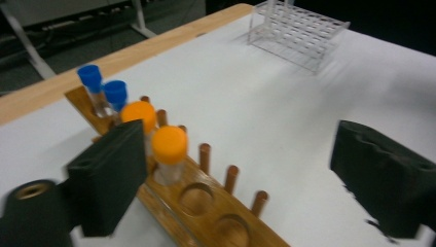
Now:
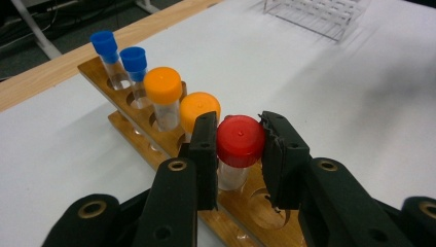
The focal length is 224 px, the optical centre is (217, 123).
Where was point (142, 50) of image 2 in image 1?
[123, 84]
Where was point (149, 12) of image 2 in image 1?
[144, 35]
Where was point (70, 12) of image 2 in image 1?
[66, 32]
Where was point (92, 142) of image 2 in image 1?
hidden
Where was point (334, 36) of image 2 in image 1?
[311, 68]
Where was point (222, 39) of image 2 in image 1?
[207, 67]
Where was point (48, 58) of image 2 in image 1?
[40, 76]
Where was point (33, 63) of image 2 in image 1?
[24, 80]
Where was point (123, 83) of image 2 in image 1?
[107, 110]
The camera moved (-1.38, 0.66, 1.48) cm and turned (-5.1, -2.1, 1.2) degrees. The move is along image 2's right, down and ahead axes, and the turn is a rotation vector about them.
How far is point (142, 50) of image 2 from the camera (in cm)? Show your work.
In image 1: (123, 84)
Lens distortion: small
Corrected for the turn = (123, 84) rotated by (5.1, 2.1, -1.2) degrees = (130, 66)
Shift in y = 66 - 50 = 16 px
Pixels from centre = 66 - 123 = -57 px
Depth = (focal length * move down - pixels from centre * move ahead) / shift = (224 * 0.66 - (-57) * 1.48) / 16 = (147.84 - (-84.36)) / 16 = 232.2 / 16 = 14.5 cm
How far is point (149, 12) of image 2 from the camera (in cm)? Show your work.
In image 1: (144, 35)
Lens distortion: small
Corrected for the turn = (144, 35) rotated by (5.1, 2.1, -1.2) degrees = (148, 14)
Shift in y = 14 - 12 = 2 px, too small to triangulate
Depth by eye ~ 165.6 cm
